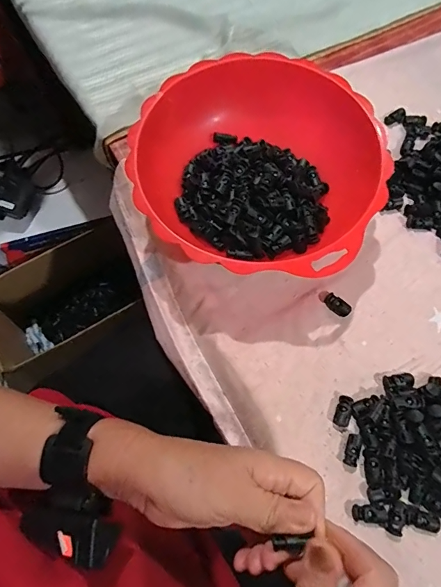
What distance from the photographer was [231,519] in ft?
0.851

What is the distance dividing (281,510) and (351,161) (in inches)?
12.62

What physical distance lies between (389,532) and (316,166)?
0.356 m

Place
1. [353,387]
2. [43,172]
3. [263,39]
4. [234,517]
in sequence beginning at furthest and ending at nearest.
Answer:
1. [43,172]
2. [263,39]
3. [353,387]
4. [234,517]

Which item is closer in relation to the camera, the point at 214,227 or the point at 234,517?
the point at 234,517

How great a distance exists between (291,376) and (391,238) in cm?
19.6

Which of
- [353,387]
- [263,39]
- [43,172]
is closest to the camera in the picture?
[353,387]

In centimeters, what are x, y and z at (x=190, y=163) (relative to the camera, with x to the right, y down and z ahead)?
(-3.3, -14.2, 43.4)

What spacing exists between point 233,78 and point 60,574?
1.509 feet

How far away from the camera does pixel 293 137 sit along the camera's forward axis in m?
0.439

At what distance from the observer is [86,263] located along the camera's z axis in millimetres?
831

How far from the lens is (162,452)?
0.273 m

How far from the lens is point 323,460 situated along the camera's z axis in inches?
14.11

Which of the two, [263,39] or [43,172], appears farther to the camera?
[43,172]

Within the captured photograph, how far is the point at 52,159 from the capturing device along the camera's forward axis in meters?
0.807

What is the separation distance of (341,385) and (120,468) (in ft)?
0.699

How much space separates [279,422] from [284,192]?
0.222 meters

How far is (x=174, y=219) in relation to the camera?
404mm

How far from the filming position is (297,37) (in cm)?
52.7

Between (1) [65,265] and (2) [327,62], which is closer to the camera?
(2) [327,62]

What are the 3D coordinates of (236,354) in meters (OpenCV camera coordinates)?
(0.016, 0.059, 0.386)

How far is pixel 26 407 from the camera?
0.313 m

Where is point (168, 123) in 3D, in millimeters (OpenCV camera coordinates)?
(-54, -176, 413)
